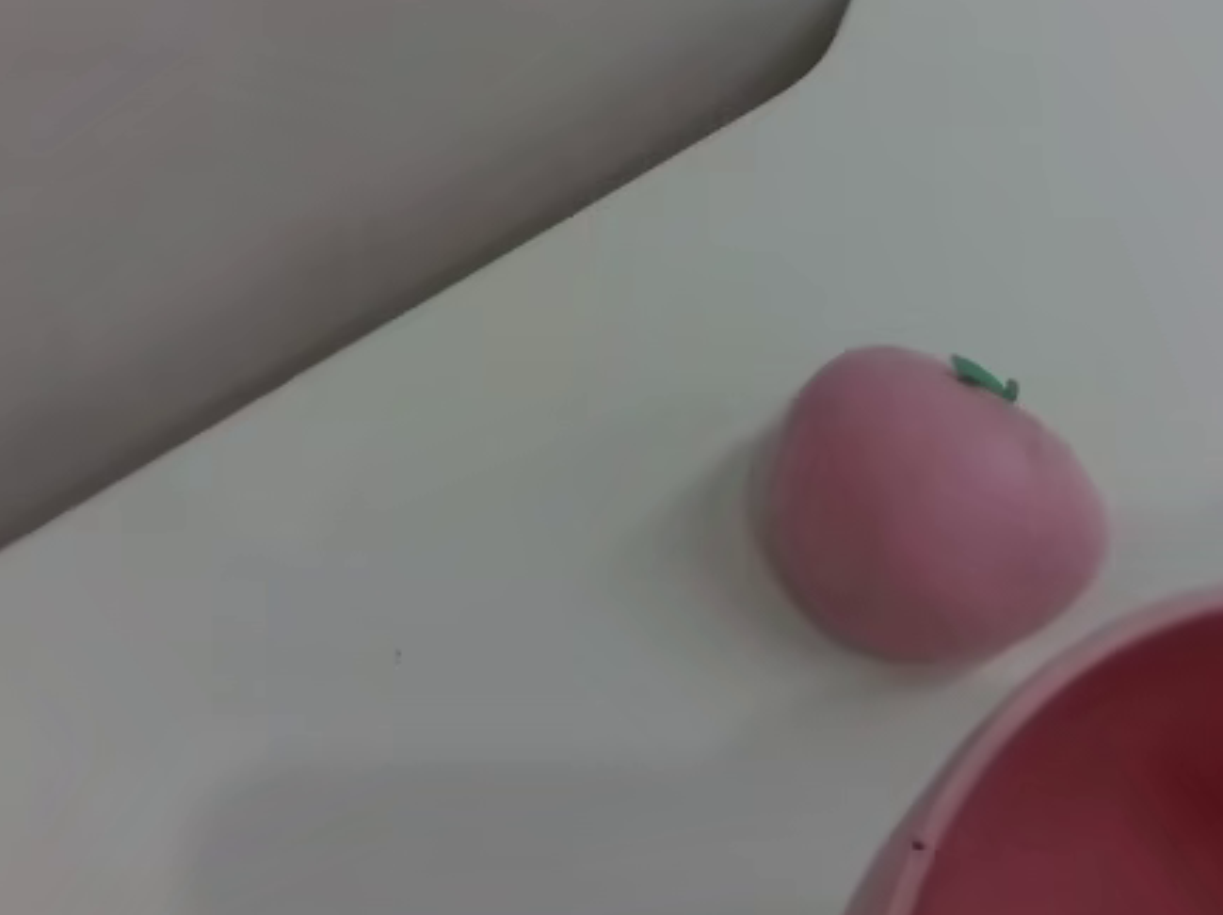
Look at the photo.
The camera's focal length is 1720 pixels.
Width-wise, the pink fruit @ (936, 523) comes in at 6 centimetres.
From the viewpoint of this photo, the pink fruit @ (936, 523) is 32 centimetres away.
